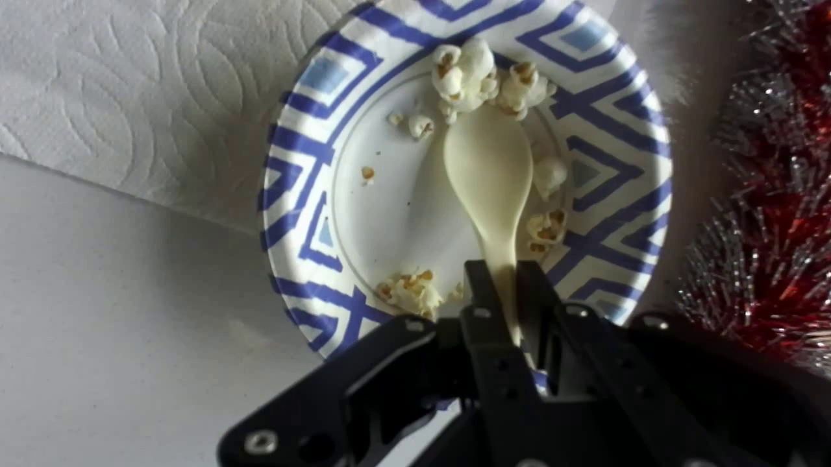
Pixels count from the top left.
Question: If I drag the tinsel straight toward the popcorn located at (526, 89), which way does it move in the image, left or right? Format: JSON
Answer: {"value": "left"}

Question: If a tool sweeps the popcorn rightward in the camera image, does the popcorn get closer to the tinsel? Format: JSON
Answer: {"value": "yes"}

